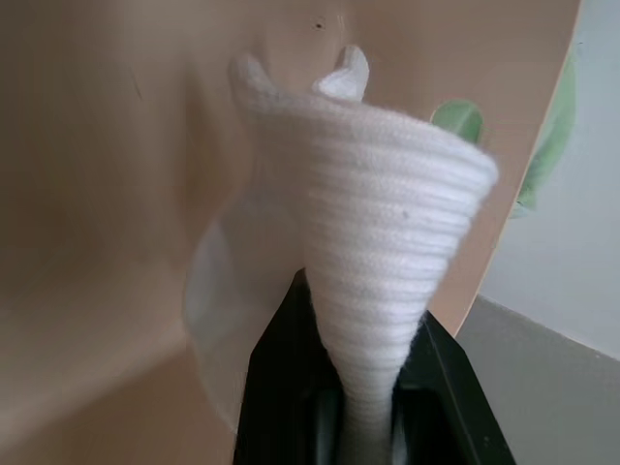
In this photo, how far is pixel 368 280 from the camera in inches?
2.16

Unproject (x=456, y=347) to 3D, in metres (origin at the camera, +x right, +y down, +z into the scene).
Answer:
(0.025, 0.020, 0.065)

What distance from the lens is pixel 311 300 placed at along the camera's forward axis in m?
0.07

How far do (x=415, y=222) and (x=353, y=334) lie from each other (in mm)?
19

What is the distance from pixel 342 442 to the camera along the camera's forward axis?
60 mm

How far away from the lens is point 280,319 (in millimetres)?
67

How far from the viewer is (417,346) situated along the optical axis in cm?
6.2

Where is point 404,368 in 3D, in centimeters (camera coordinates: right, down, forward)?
(1.4, 2.1, 5.8)

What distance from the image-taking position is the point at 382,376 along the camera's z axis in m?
0.06

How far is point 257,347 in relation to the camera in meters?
0.06

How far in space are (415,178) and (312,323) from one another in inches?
1.14

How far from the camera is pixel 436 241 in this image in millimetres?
57

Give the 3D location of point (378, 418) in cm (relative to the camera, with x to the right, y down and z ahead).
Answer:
(1.0, 2.9, 5.8)

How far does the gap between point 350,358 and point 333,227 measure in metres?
0.02

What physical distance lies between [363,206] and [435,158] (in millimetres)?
13

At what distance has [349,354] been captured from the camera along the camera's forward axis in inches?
2.20

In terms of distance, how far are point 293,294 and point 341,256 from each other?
0.78 inches
